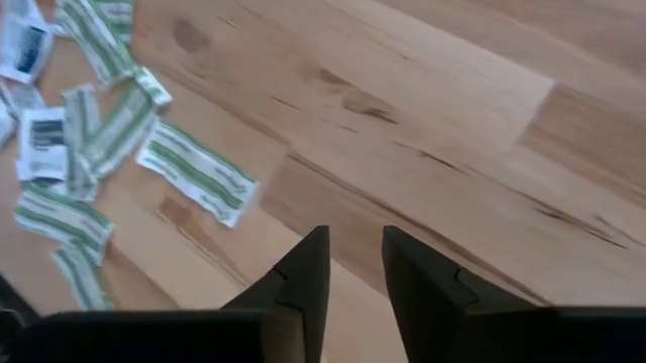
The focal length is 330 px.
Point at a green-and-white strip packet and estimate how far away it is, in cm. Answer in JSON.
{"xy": [203, 174], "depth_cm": 20.8}
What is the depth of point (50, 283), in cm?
25.4
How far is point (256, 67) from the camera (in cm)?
19.6
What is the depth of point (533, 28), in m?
0.150
